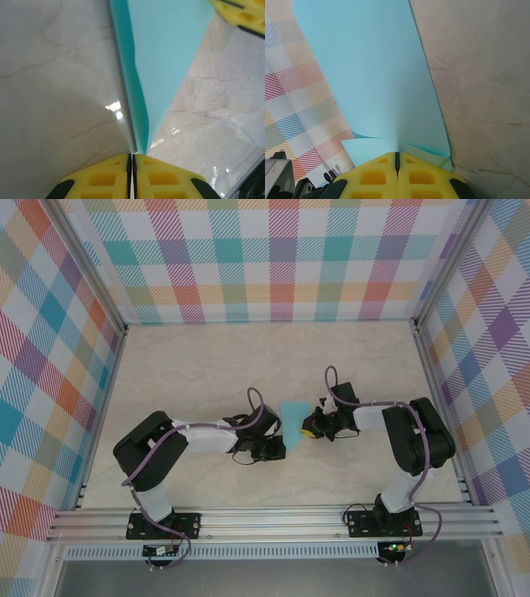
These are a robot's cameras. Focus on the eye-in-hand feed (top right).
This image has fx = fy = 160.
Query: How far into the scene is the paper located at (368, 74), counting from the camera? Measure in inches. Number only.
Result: 3.2
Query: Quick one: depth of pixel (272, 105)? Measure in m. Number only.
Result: 0.606
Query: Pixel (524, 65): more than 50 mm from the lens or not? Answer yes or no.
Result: no
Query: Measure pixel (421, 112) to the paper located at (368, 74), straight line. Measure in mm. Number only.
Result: 34
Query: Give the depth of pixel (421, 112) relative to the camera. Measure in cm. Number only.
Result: 6.5
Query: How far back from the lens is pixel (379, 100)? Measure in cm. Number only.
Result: 8.5
